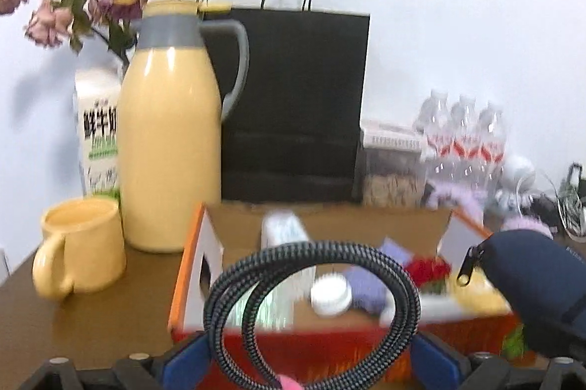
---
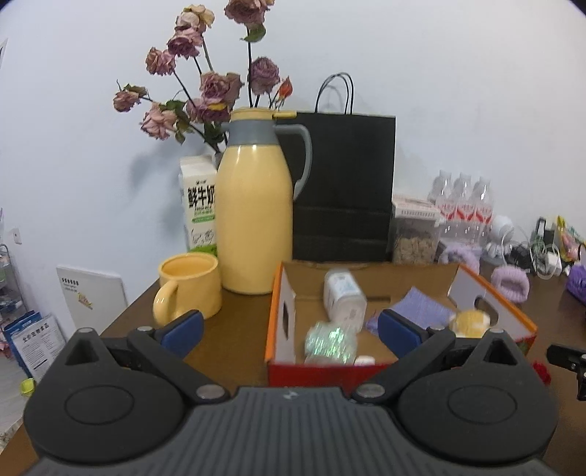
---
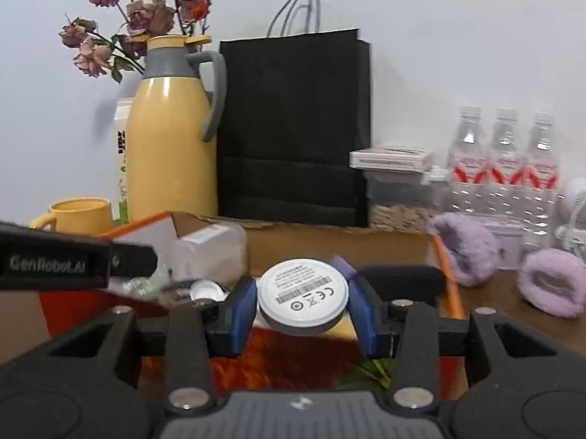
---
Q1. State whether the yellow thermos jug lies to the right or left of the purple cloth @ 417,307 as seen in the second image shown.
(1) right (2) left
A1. (2) left

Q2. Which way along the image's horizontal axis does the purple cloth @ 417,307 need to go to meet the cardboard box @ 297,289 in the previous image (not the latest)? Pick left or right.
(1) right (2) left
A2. (2) left

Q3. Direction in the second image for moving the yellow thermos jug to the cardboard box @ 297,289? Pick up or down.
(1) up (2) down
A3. (2) down

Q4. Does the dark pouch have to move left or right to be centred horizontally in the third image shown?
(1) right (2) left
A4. (2) left

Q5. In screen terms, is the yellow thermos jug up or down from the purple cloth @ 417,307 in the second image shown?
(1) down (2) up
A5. (2) up

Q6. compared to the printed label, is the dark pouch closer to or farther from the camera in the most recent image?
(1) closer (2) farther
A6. (2) farther

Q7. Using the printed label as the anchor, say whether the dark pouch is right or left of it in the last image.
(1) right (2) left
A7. (1) right

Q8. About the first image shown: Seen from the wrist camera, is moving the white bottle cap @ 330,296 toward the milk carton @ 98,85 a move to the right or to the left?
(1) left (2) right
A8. (1) left

